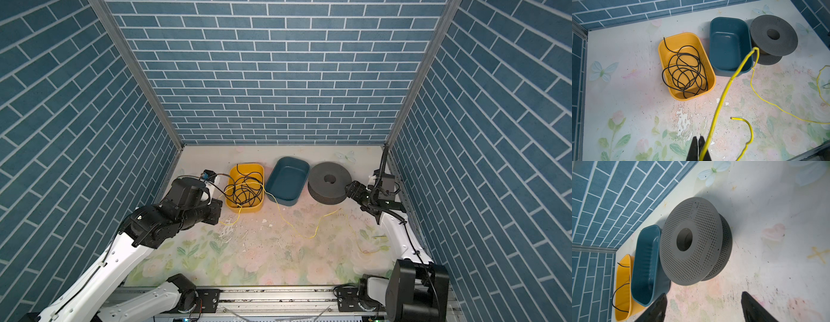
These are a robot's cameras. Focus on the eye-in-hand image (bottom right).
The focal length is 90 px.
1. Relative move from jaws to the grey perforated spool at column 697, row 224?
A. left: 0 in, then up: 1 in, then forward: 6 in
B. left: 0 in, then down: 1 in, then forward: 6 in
A
